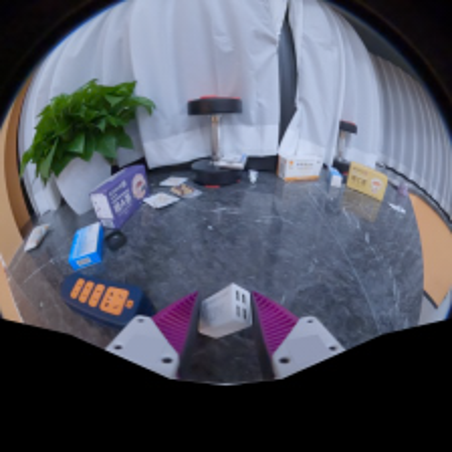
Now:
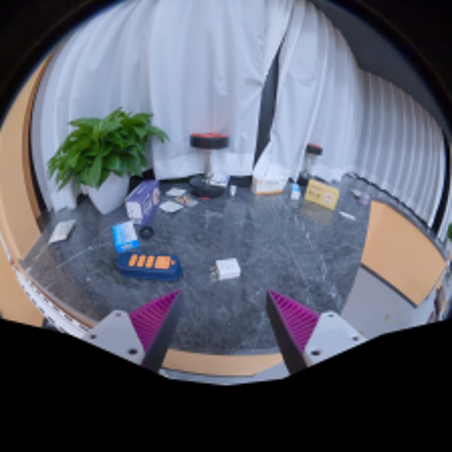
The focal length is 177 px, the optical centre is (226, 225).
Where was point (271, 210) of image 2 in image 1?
[310, 201]
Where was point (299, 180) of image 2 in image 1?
[335, 165]
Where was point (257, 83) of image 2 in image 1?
[269, 40]
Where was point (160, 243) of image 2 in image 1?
[130, 257]
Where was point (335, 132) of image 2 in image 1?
[365, 110]
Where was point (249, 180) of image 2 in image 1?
[274, 162]
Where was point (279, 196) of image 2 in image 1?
[315, 183]
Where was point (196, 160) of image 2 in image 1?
[201, 138]
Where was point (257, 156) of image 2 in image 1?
[282, 130]
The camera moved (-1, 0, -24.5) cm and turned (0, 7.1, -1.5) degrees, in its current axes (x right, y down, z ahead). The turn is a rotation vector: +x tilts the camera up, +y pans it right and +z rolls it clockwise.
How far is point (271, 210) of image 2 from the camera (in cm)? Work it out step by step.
In image 1: (310, 201)
Lens distortion: too large to triangulate
Depth by eye ≈ 71.4 cm
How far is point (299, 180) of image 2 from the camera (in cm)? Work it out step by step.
In image 1: (335, 165)
Lens distortion: too large to triangulate
Depth by eye ≈ 103.5 cm
